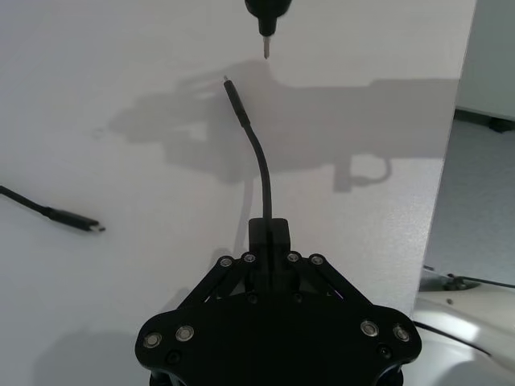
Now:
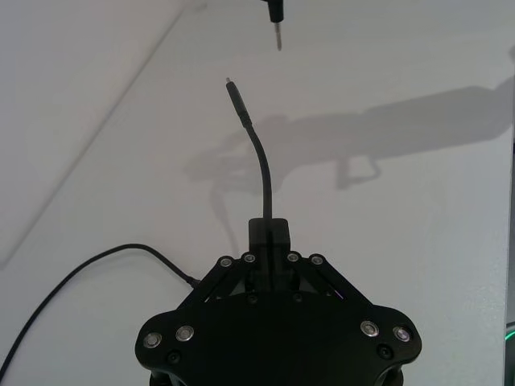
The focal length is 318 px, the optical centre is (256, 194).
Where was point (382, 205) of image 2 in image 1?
[307, 177]
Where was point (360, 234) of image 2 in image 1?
[276, 211]
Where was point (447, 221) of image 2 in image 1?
[376, 207]
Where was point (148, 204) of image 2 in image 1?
out of view
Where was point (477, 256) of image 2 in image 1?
[399, 253]
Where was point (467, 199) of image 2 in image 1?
[401, 184]
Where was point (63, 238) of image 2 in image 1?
out of view
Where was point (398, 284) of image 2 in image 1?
hidden
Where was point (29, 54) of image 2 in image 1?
out of view
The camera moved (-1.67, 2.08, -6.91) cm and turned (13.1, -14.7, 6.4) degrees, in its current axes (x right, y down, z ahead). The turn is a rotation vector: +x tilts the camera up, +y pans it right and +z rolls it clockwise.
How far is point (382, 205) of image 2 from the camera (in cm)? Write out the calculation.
Match in image 1: (307, 177)
Lens distortion: small
Corrected for the turn = (307, 177) rotated by (-13.1, 14.7, -6.4) degrees = (400, 241)
Disparity in y = 241 − 205 = 36 px
Pixels from centre = 241 − 194 = 47 px
Depth = (focal length × move down − pixels from centre × move ahead) / disparity = (318 × 2.08 − 47 × (-6.91)) / 36 = (661.44 − (-324.77)) / 36 = 986.21 / 36 = 27.4 cm
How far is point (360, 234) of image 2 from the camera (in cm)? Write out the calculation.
Match in image 1: (276, 211)
Lens distortion: small
Corrected for the turn = (276, 211) rotated by (-13.1, 14.7, -6.4) degrees = (370, 282)
Disparity in y = 282 − 234 = 48 px
Pixels from centre = 282 − 194 = 88 px
Depth = (focal length × move down − pixels from centre × move ahead) / disparity = (318 × 2.08 − 88 × (-6.91)) / 48 = (661.44 − (-608.08)) / 48 = 1269.52 / 48 = 26.4 cm
